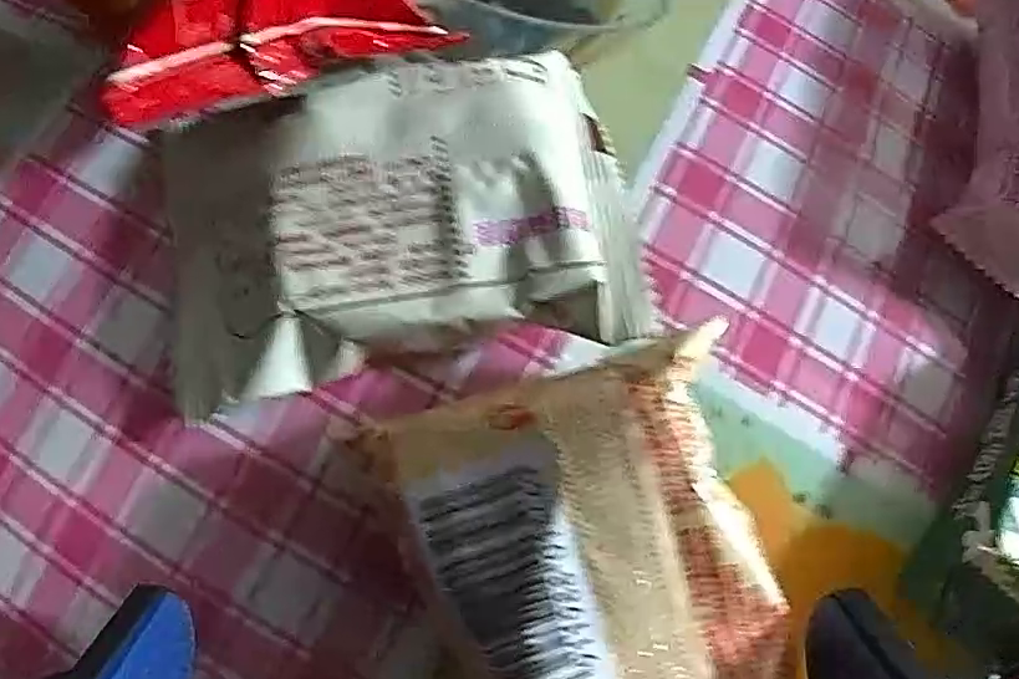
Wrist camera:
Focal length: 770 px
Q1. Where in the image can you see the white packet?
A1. (387,223)

